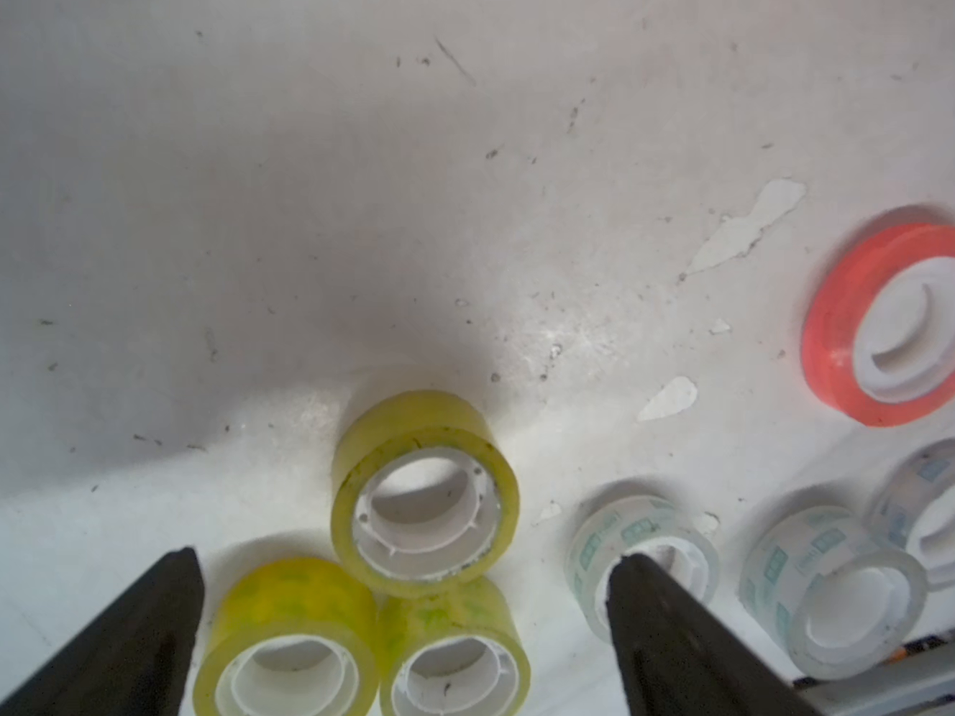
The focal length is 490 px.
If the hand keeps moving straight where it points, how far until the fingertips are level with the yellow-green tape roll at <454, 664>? 25 mm
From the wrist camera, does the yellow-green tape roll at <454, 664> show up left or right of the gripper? Right
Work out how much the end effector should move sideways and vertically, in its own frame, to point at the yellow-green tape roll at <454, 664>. Right: 13 mm / down: 73 mm
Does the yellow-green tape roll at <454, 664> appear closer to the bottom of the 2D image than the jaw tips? Yes
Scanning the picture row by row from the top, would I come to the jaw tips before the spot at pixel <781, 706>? Yes
